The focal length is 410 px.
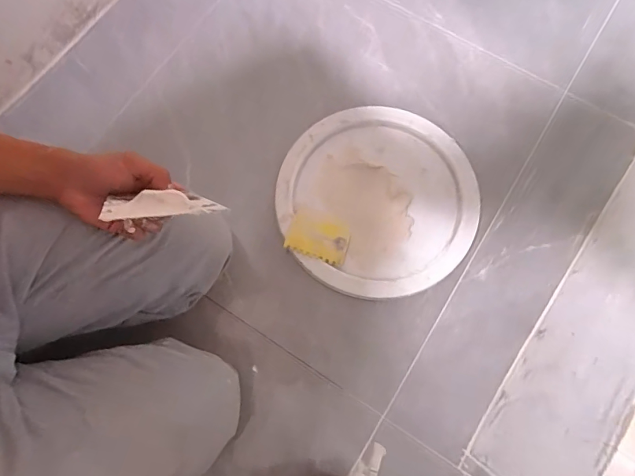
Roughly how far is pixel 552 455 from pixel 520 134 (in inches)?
19.06

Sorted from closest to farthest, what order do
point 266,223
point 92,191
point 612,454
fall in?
point 612,454
point 92,191
point 266,223

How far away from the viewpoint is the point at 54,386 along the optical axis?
0.404 m

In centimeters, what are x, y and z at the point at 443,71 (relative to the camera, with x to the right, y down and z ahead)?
(21.0, -27.9, 69.0)

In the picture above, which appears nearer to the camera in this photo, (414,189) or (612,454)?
(612,454)

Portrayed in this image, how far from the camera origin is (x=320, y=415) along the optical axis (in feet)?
1.846

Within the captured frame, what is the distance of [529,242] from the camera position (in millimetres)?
618

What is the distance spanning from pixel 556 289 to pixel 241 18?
0.708 m

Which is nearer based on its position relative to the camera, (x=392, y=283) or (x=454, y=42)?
(x=392, y=283)

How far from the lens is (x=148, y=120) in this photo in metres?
0.689

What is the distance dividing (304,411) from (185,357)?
0.185 metres

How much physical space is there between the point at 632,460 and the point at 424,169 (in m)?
0.429

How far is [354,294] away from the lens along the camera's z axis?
59.4 cm

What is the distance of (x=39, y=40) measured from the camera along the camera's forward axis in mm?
678

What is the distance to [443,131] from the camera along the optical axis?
0.643 m

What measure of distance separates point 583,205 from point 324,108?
441 millimetres

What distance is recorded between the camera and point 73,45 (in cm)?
72.7

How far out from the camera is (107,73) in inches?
28.27

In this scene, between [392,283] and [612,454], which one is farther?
[392,283]

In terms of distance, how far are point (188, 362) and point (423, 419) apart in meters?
0.327

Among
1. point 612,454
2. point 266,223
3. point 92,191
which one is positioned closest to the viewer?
point 612,454

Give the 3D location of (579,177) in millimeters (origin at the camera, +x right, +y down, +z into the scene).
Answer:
(415, -97, 654)

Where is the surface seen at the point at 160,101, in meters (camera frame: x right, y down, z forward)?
(-0.270, -0.234, 0.711)
